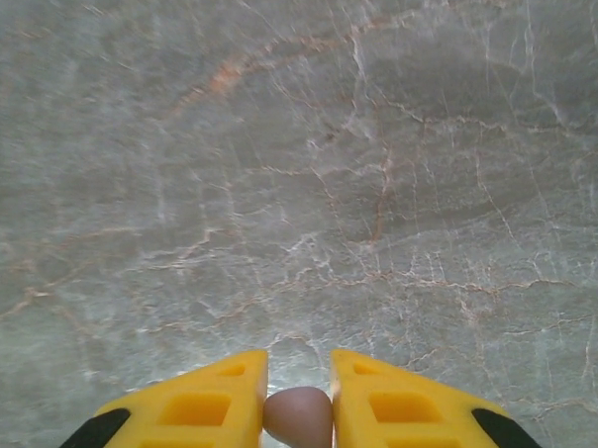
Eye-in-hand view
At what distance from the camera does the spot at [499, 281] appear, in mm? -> Approximately 163 millimeters
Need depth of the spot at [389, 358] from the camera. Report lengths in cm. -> Approximately 17.2 centimeters
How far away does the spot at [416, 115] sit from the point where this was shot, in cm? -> Approximately 16.6 centimeters
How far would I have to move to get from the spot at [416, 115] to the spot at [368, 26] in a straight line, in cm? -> Approximately 4.5 centimeters
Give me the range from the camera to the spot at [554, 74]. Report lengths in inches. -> Approximately 6.1 inches
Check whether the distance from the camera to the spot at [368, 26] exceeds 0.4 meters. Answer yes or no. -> No
